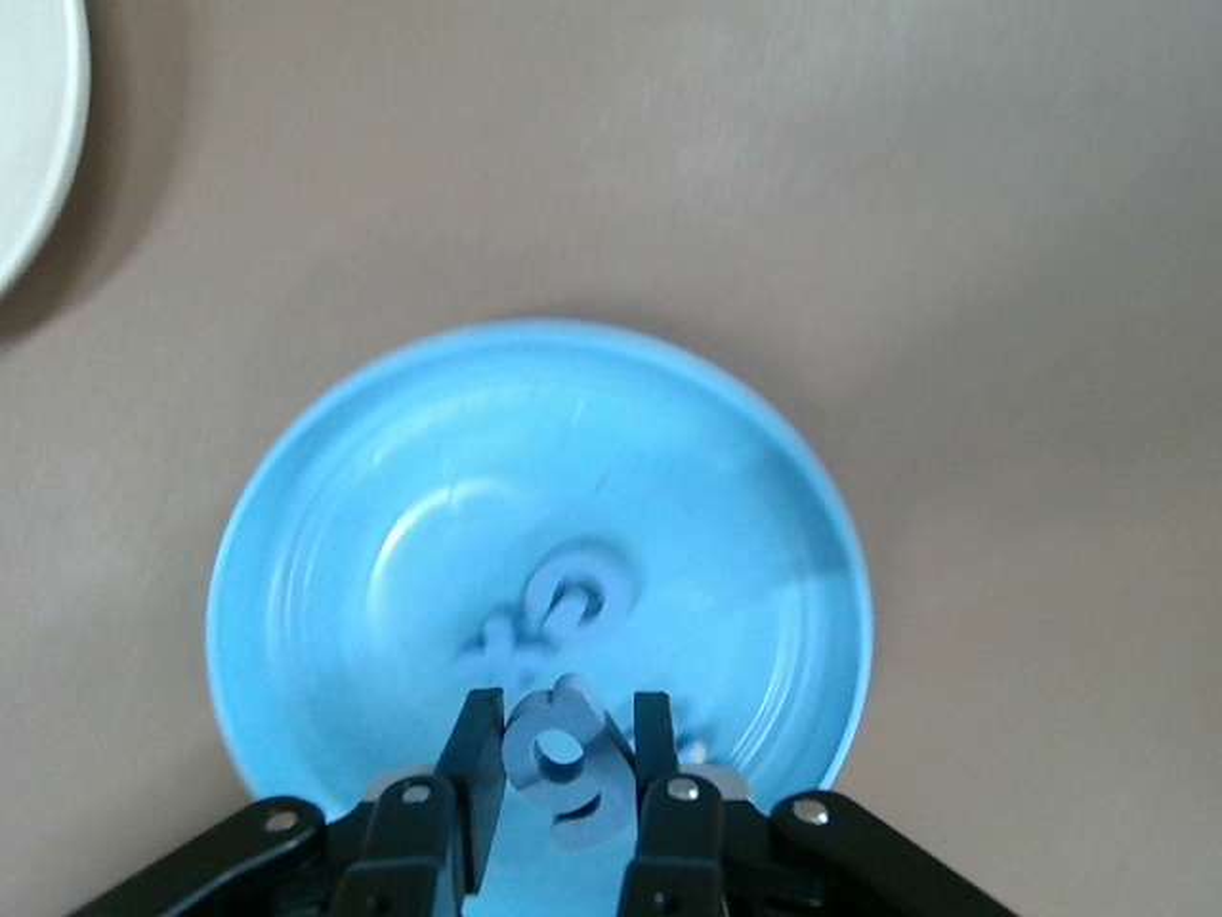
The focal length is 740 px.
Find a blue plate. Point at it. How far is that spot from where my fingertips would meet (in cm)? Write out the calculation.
Where the fingertips would meet: pixel (566, 730), depth ~ 16.4 cm
Blue plate: pixel (493, 449), depth ~ 22.7 cm
Forward = object depth - fingertip depth = 22.7 - 16.4 = 6.3 cm
Right of the fingertips ~ -2.6 cm
Down from the fingertips ~ -6.3 cm
Distance = sqrt(forward**2 + right**2 + down**2) = sqrt(6.3**2 + (-2.6)**2 + (-6.3)**2) = 9.3 cm
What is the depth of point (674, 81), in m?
0.22
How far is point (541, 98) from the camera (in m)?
0.22
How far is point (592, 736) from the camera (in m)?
0.14
